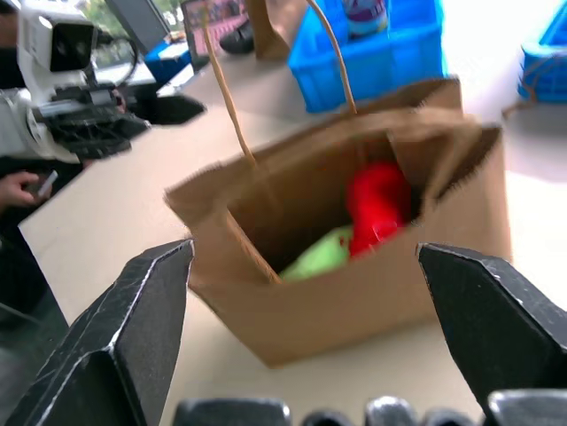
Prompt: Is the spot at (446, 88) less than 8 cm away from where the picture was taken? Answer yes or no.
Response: No

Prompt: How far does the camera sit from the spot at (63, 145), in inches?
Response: 10.9

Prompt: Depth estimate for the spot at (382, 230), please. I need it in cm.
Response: 20.8

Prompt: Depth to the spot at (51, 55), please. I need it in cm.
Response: 26.4

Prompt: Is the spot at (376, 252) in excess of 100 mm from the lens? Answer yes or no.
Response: Yes

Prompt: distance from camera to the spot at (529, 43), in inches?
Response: 13.1

